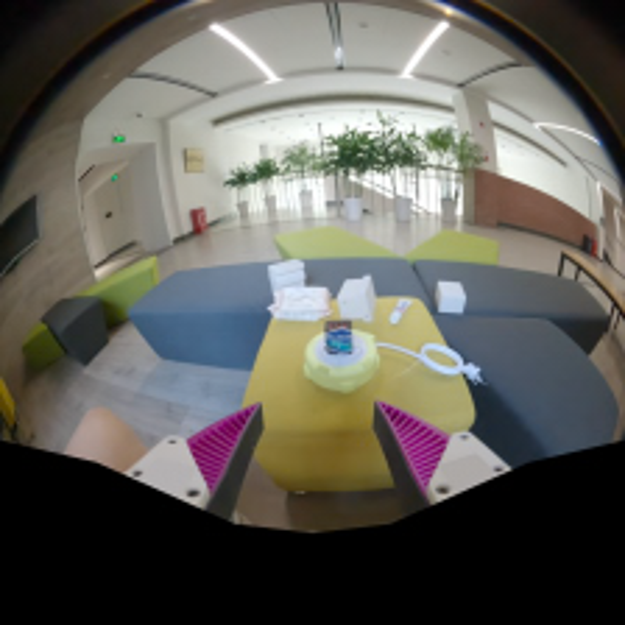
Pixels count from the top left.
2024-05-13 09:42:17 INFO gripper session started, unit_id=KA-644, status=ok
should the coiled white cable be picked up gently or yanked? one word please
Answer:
gently
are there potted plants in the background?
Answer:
yes, a row of them
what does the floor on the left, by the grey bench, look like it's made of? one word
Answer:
wood
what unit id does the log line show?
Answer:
the unit id in the log is KA-644.
Where along the depth axis is the yellow table seen at (294, 419), counting from the camera? (Unit: cm) Round it. Use a full sentence.
Answer:
Along the camera's viewing axis, the yellow table seen at (294, 419) is 36 centimeters out.
